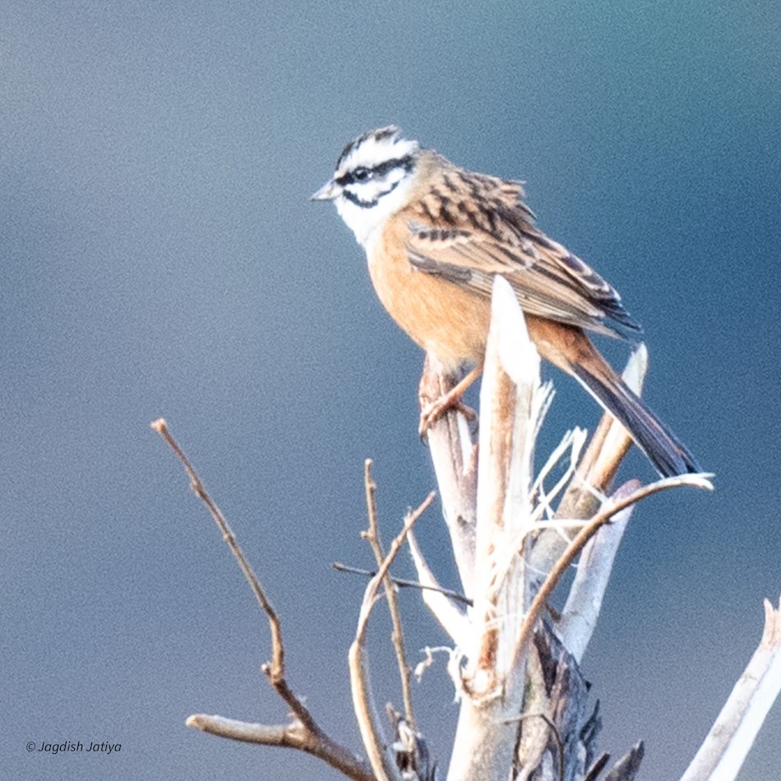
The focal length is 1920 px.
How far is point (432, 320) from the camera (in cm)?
57.5
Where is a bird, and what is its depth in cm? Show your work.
Position in the image: (462, 261)
Endpoints: (340, 154), (699, 469)
Size in pixels = sqrt((699 - 340)**2 + (469 - 154)**2) = 478 px
True size ~ 14.3 cm
Distance from the camera = focal length * true size / size in pixels = 1920 * 14.3 / 478 = 57.4 cm
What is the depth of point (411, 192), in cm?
60.1
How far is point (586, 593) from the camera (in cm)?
44.5
